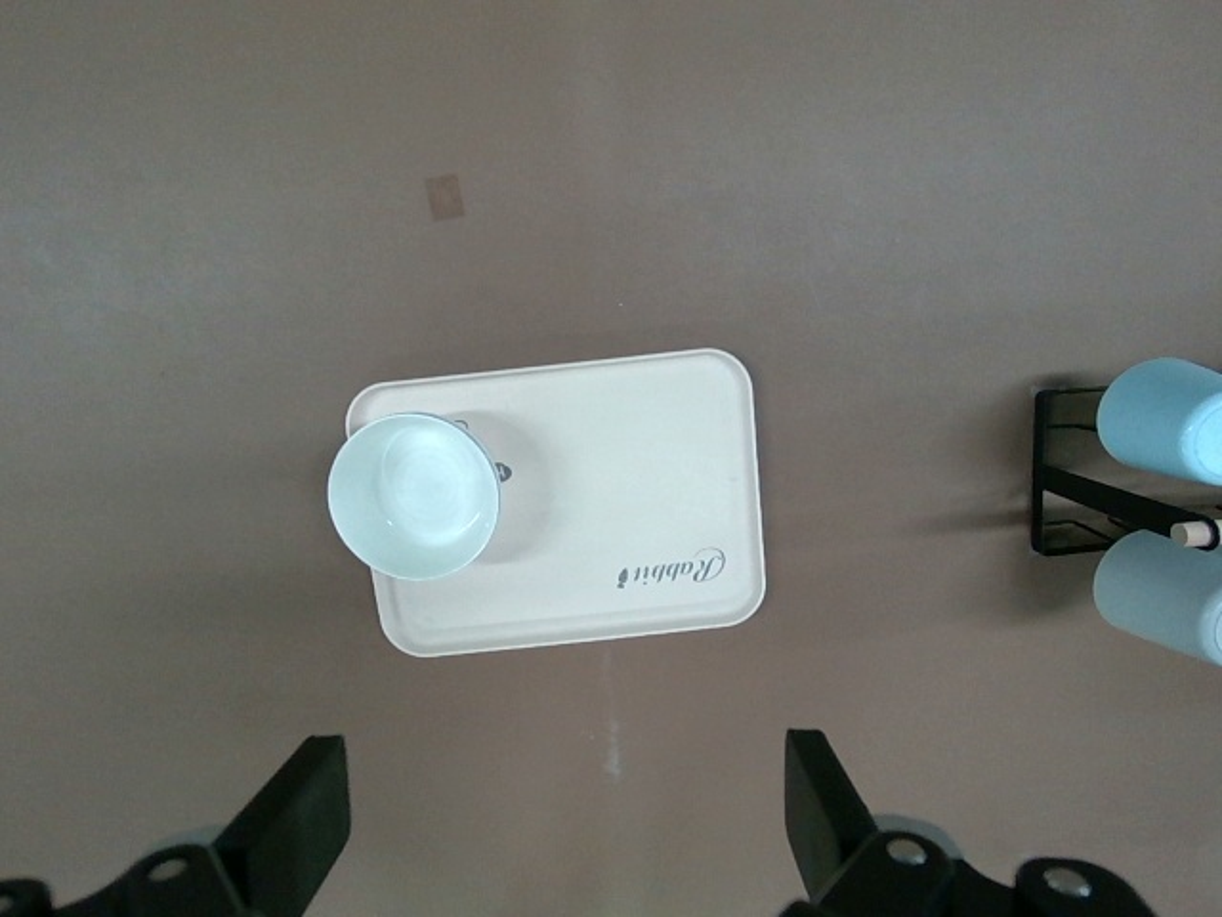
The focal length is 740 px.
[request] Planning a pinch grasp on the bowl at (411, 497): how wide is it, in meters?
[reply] 0.119 meters
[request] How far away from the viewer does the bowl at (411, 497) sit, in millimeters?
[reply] 554 millimeters
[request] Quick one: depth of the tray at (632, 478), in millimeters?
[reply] 574 millimeters
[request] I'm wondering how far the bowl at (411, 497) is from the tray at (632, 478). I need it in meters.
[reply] 0.168 meters
